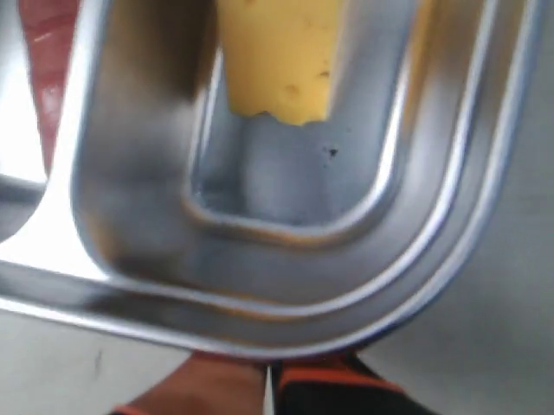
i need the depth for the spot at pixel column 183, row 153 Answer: 14.3 centimetres.
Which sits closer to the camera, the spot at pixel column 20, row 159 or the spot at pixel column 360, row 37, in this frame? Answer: The spot at pixel column 360, row 37.
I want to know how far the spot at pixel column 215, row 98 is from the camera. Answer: 14.2 centimetres.
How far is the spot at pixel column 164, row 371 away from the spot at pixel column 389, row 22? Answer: 13.6 centimetres.
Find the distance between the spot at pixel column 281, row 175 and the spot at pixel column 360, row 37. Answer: 4.9 centimetres.
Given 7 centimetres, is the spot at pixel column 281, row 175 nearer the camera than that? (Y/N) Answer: N.
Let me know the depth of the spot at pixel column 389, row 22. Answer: 13.0 centimetres.
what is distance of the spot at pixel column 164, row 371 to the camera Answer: 14.8 centimetres.
